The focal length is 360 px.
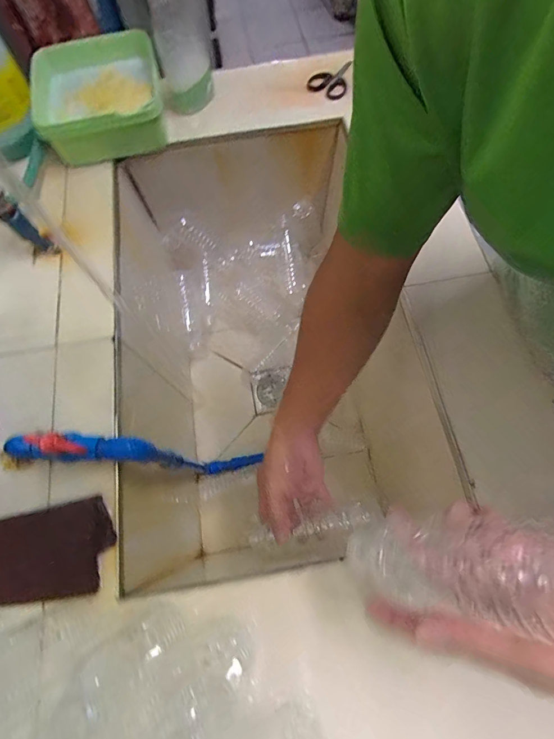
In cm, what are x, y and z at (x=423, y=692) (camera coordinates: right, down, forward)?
(17.5, 38.5, 43.2)

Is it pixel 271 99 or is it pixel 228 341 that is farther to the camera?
pixel 228 341

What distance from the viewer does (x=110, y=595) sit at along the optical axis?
0.37 meters

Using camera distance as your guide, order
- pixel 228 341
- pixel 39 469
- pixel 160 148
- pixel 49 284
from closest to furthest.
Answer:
pixel 39 469
pixel 49 284
pixel 160 148
pixel 228 341

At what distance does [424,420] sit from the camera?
30.44 inches

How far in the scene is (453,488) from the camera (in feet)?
2.35

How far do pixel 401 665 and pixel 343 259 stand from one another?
49.0cm

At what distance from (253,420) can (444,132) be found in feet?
2.15

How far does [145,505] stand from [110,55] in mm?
758

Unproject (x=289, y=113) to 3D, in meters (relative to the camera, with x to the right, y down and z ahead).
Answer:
(0.022, -0.451, 0.639)

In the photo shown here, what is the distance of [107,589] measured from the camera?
372 mm

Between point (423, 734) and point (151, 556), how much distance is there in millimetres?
463

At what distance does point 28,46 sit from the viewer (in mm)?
823

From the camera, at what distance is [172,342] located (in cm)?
79.3

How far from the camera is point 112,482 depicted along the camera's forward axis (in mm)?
411

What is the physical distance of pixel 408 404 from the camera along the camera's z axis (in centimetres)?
77.8

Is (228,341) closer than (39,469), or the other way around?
(39,469)

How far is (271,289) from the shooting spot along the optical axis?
2.771 ft

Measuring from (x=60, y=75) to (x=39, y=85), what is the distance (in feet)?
0.15

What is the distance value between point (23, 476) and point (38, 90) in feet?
1.92

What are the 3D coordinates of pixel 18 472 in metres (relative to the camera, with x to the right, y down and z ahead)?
(-0.300, 0.119, 0.419)

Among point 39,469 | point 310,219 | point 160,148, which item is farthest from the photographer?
point 310,219
